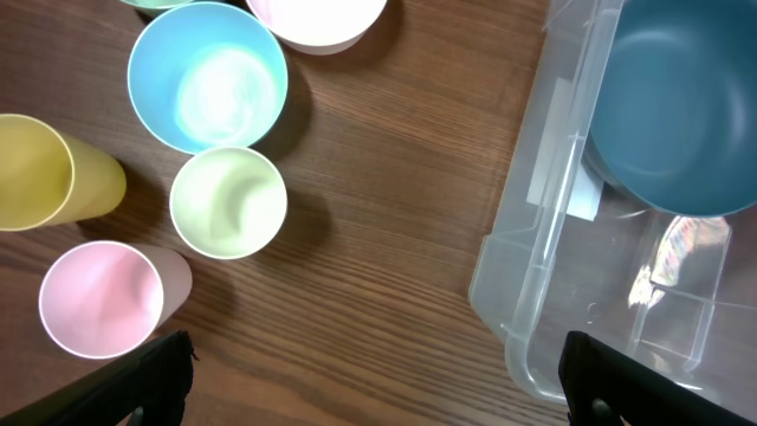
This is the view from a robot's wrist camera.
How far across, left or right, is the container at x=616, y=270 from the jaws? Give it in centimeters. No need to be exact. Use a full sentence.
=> The lateral move that lines the hand up with the container at x=616, y=270 is 23 centimeters to the right.
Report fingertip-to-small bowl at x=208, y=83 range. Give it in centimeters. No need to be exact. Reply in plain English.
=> Distance from the fingertips to the small bowl at x=208, y=83: 32 centimeters.
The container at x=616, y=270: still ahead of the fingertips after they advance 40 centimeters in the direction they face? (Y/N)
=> N.
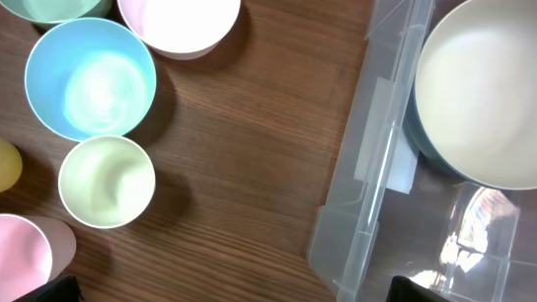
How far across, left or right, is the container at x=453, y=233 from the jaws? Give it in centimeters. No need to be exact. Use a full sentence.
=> The lateral move that lines the hand up with the container at x=453, y=233 is 26 centimeters to the right.
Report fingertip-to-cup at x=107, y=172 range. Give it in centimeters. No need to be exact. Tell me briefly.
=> Distance from the fingertips to the cup at x=107, y=172: 27 centimeters.
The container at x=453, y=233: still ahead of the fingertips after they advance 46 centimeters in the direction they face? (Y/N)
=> N.
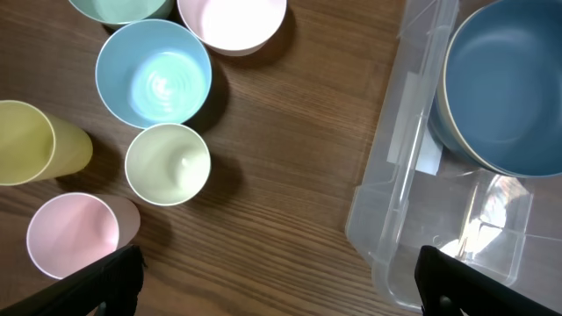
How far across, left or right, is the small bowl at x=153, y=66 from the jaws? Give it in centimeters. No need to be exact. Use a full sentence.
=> The lateral move that lines the hand up with the small bowl at x=153, y=66 is 16 centimeters to the left.
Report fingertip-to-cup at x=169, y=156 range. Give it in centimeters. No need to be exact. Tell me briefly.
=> Distance from the fingertips to the cup at x=169, y=156: 27 centimeters.
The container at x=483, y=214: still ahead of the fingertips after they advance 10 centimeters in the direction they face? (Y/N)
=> Y.
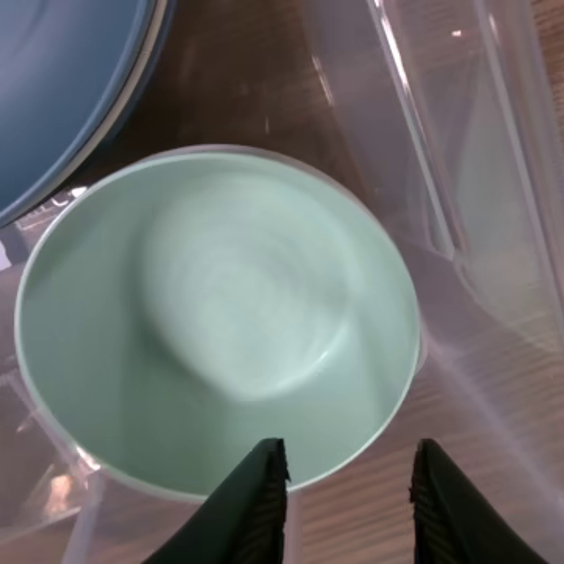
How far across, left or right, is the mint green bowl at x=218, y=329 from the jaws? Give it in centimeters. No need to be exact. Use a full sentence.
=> The lateral move that lines the hand up with the mint green bowl at x=218, y=329 is 6 centimeters to the left.
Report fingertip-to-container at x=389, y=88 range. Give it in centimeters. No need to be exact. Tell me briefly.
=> Distance from the fingertips to the container at x=389, y=88: 15 centimeters.
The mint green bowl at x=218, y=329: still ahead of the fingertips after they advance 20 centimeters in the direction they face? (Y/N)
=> N.
